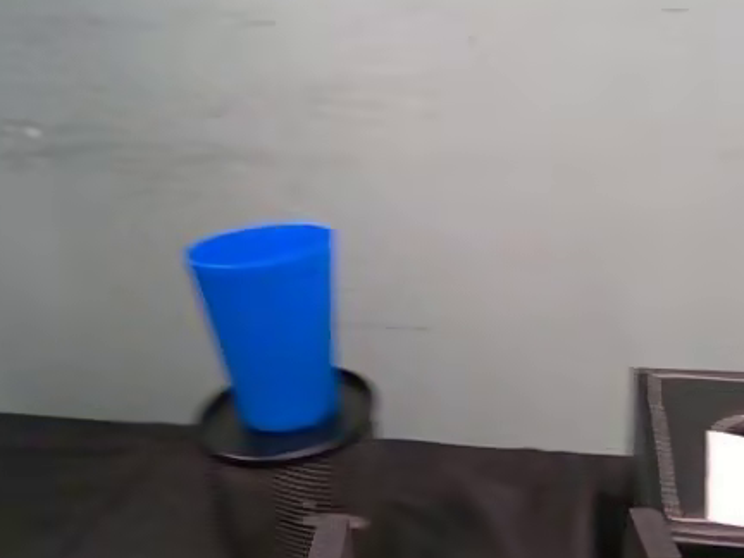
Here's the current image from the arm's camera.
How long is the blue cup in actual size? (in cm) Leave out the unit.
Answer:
9.5
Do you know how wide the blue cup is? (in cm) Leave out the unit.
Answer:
4.9
